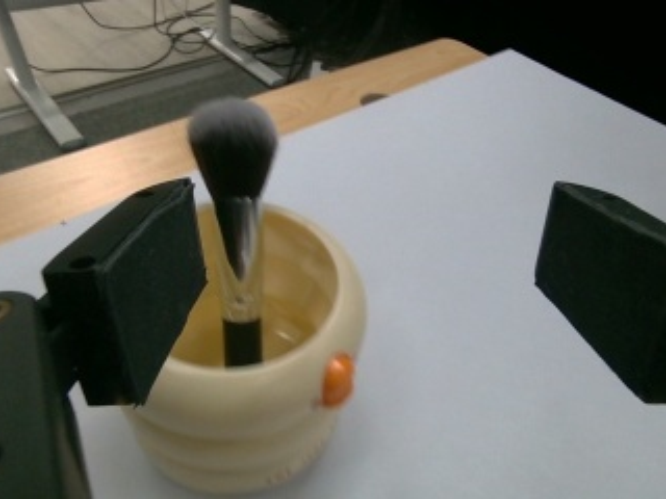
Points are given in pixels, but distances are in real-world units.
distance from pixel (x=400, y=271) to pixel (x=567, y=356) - 12.1 cm
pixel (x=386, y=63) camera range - 59.7 cm
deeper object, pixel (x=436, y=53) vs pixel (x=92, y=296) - Pixel (x=436, y=53)
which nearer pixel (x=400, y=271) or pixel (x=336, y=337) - Pixel (x=336, y=337)
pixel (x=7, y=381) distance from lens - 5.7 cm
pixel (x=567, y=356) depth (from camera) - 28.6 cm
